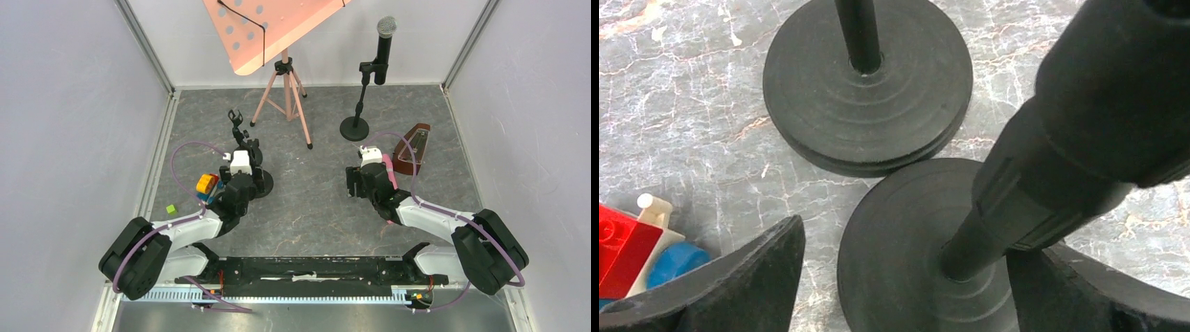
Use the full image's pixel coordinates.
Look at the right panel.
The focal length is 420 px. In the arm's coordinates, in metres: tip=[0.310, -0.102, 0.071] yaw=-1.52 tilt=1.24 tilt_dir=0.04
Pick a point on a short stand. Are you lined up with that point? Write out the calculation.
Short stand: at (929, 280)
Where the gripper would land if lowered straight down: (903, 249)
Offset right in the picture ≈ 0.011 m
Offset up in the picture ≈ -0.015 m
Picture right, in the arm's axes = (cos(yaw), sin(yaw)) = (cos(-1.52), sin(-1.52)) = (0.051, -0.999)
Picture up, in the arm's axes = (-sin(yaw), cos(yaw)) = (0.999, 0.051)
Move = offset right × picture right + offset up × picture up = 0.011 × (0.051, -0.999) + (-0.015) × (0.999, 0.051) = (-0.014, -0.012) m
Target = tip + move = (0.310, -0.102) + (-0.014, -0.012) = (0.296, -0.114) m
Distance to move = √((-0.014)² + (-0.012)²) = 0.018 m
Lined up (within 0.02 m)? 0.018 < 0.02, so yes
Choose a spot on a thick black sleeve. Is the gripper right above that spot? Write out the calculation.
Thick black sleeve: at (1149, 70)
Where the gripper would land if lowered straight down: (903, 249)
Offset right in the picture ≈ 0.025 m
Offset up in the picture ≈ -0.009 m (measured in the arm's xy plane; from this camera angle, the point appears above the landing spot)
Picture right, in the arm's axes = (cos(yaw), sin(yaw)) = (cos(-1.52), sin(-1.52)) = (0.051, -0.999)
Picture up, in the arm's axes = (-sin(yaw), cos(yaw)) = (0.999, 0.051)
Move = offset right × picture right + offset up × picture up = 0.025 × (0.051, -0.999) + (-0.009) × (0.999, 0.051) = (-0.008, -0.025) m
Target = tip + move = (0.310, -0.102) + (-0.008, -0.025) = (0.302, -0.127) m
Distance to move = √((-0.008)² + (-0.025)²) = 0.026 m
Lined up (within 0.02 m)? 0.026 ≥ 0.02, so no
